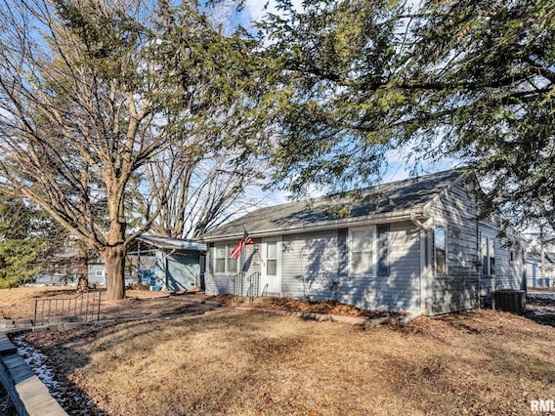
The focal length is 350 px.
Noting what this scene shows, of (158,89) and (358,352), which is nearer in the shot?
(358,352)

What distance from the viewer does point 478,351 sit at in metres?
6.35

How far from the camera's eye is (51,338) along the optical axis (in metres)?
7.14

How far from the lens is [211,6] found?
6859mm

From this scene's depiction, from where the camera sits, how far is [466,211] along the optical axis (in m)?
11.9

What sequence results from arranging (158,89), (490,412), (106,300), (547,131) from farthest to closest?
(106,300) > (158,89) > (547,131) > (490,412)

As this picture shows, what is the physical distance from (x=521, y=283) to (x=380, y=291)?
10.4 m

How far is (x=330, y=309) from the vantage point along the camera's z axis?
34.5ft

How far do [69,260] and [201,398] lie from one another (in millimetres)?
18319

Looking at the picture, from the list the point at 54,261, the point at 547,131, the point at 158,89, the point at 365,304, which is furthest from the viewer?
the point at 54,261

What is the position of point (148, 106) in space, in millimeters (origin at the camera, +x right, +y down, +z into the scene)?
(-3738, -2915, 10017)

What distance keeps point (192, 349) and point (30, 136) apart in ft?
28.5

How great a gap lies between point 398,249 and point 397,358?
4.84 meters

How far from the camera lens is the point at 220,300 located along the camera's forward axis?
13.4 meters

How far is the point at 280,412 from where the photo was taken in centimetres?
379

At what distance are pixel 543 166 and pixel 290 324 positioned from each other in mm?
6293

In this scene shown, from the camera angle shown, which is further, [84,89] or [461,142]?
[84,89]

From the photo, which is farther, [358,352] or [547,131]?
[358,352]

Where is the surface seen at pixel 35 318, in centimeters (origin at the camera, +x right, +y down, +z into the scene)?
(-598, 274, 849)

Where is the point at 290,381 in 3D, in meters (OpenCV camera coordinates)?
(0.17, 2.26, 4.60)

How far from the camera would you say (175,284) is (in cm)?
2036

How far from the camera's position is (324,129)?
251 inches

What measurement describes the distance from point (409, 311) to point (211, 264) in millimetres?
9284
